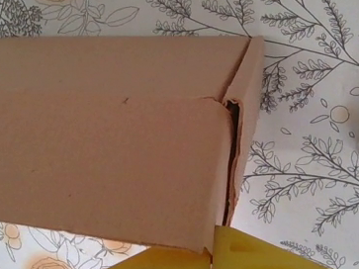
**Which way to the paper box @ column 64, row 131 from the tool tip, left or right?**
left

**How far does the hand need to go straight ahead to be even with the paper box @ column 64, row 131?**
0.5 in

